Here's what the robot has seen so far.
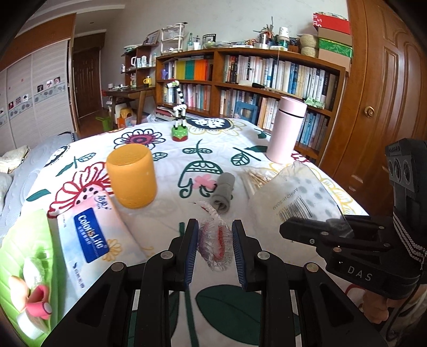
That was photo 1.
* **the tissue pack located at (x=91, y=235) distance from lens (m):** 0.132
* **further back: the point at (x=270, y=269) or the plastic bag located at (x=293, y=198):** plastic bag located at (x=293, y=198)
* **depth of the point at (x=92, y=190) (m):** 0.246
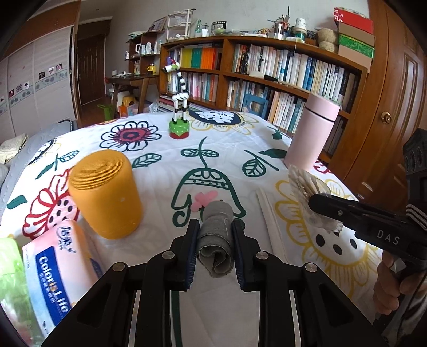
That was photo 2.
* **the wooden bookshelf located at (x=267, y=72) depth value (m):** 0.760
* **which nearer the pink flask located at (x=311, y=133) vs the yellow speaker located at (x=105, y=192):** yellow speaker
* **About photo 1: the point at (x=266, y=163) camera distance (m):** 0.372
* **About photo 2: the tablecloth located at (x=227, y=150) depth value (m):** 0.326
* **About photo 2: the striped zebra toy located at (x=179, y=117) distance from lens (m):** 0.324
